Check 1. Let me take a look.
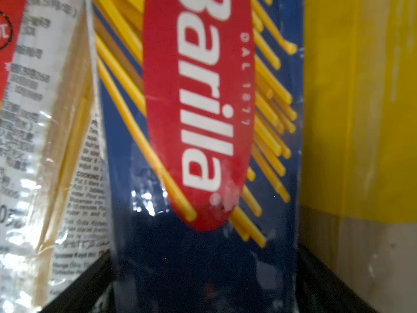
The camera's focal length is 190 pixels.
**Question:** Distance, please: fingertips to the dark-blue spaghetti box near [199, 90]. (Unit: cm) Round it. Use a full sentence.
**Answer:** The dark-blue spaghetti box near [199, 90] is located 7 cm from the end effector's fingertips.

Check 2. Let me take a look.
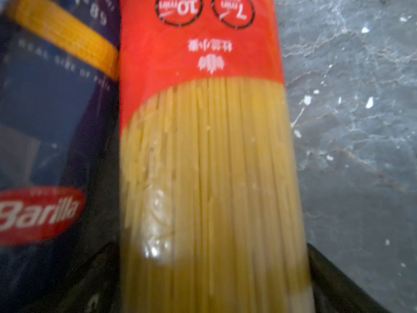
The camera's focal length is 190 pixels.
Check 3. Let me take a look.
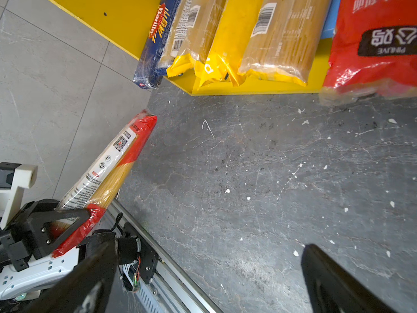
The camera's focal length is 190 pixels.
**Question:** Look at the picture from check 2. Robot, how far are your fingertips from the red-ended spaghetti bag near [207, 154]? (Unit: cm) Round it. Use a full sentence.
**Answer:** The red-ended spaghetti bag near [207, 154] is located 5 cm from the end effector's fingertips.

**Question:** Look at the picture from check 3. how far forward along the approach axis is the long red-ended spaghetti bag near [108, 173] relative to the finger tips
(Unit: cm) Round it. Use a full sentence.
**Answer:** The fingertips would draw even with the long red-ended spaghetti bag near [108, 173] after a forward move of 22 cm.

